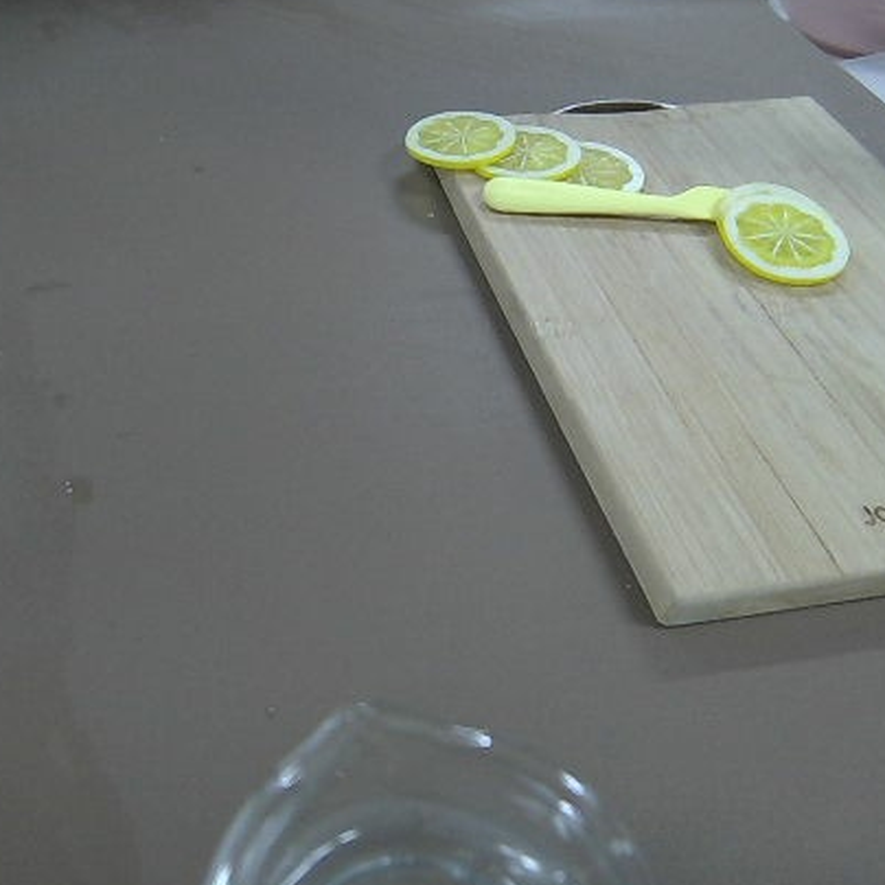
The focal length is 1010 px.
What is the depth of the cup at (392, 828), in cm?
29.8
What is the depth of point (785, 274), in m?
0.463
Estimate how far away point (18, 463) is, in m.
0.396
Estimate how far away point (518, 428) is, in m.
0.420
